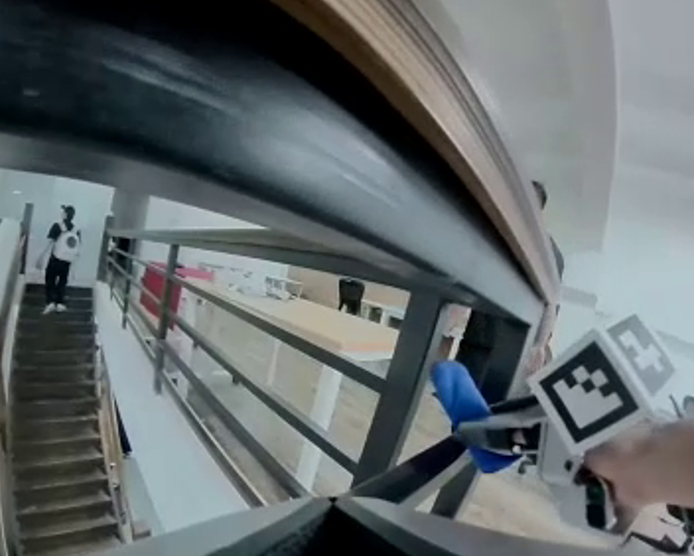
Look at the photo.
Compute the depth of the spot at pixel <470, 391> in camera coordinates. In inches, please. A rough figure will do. Looks like 12 inches.
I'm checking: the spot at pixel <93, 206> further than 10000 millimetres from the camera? no
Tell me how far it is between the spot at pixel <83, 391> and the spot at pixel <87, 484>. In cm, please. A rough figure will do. approx 131 centimetres
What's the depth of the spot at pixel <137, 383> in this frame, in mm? 1617 millimetres.
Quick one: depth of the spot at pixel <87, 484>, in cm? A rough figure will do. I'd estimate 219 centimetres.
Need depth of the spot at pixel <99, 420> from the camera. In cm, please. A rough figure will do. That's 285 centimetres.
